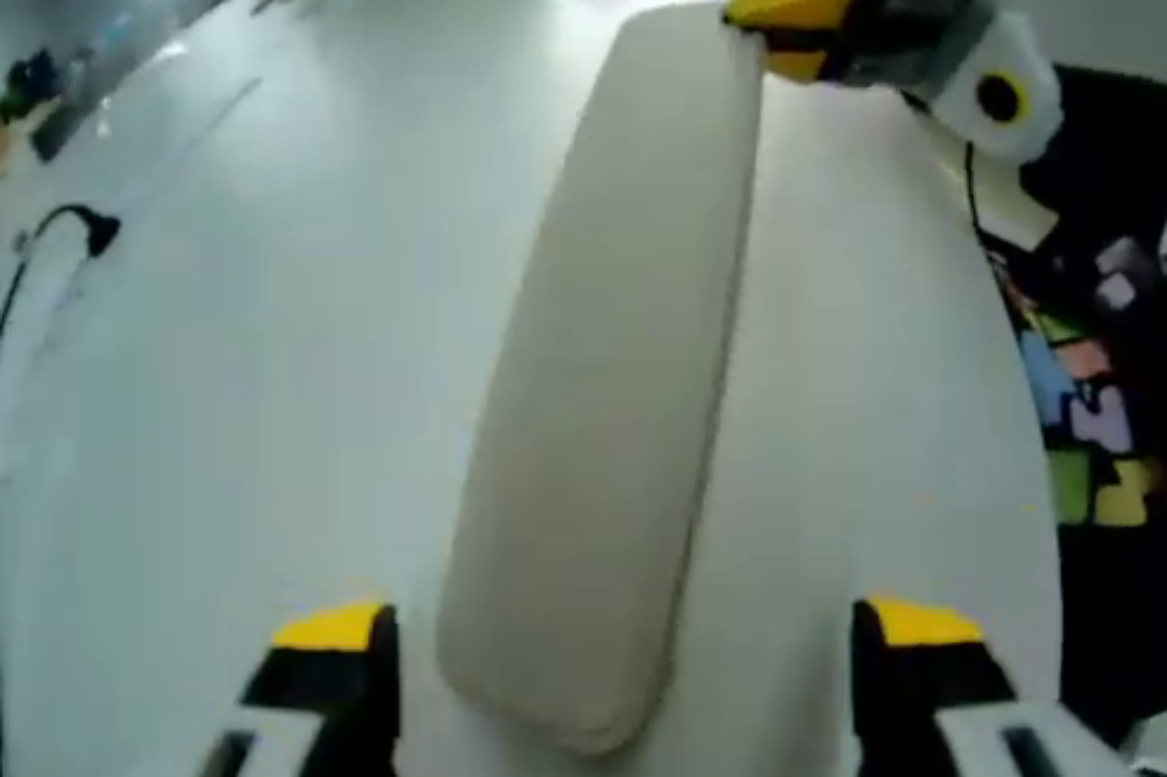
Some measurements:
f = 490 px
**Question:** narrower than 3 cm, the cutlery case lid? Answer in JSON.
**Answer:** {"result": false}

**Question:** In terms of depth, which comes first from the camera: the cutlery case lid or the white office tabletop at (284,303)? Answer in JSON.
**Answer:** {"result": "cutlery case lid"}

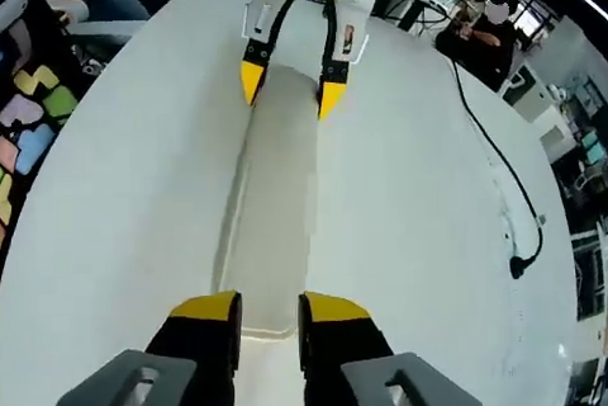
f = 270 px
**Question:** narrower than 4.2 cm, the case? Answer in JSON.
**Answer:** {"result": false}

